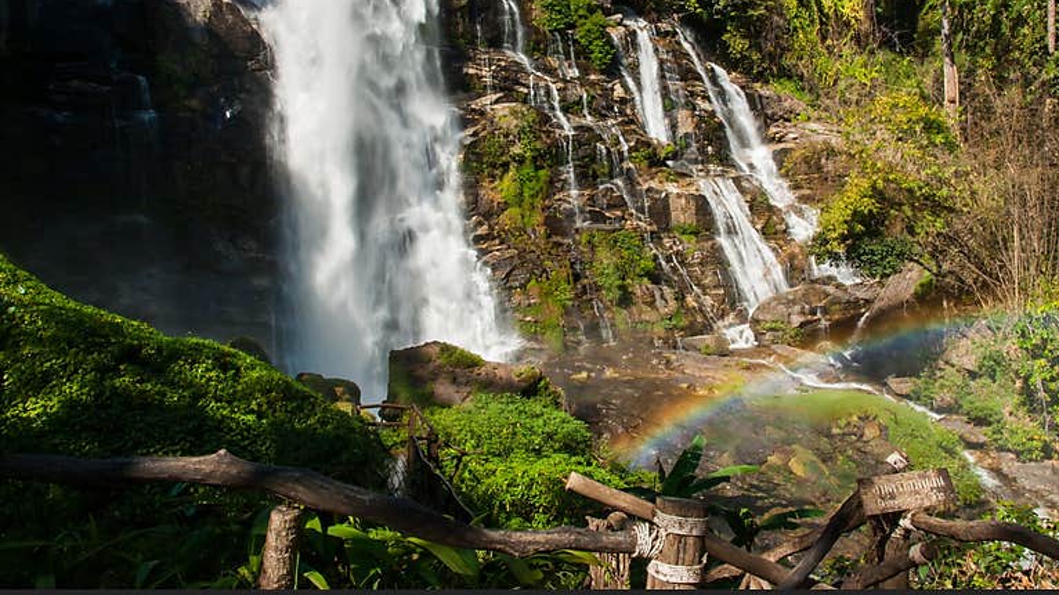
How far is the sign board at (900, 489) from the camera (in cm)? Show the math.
Edges: (859, 496), (954, 489)
Physical size ≈ 32.3 cm
Apparent size = √((954 - 859)² + (496 - 489)²) = 95 px
Focal length ≈ 640 px
Distance from the camera = focal length × physical size / apparent size = 640 × 32.3 / 95 = 217.6 cm
